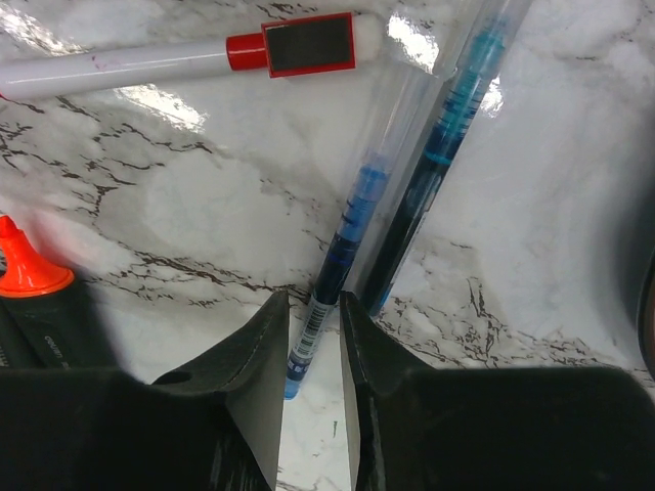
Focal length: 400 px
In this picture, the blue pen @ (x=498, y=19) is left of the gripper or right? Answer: Right.
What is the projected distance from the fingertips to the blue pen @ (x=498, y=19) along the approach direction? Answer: 1.3 inches.
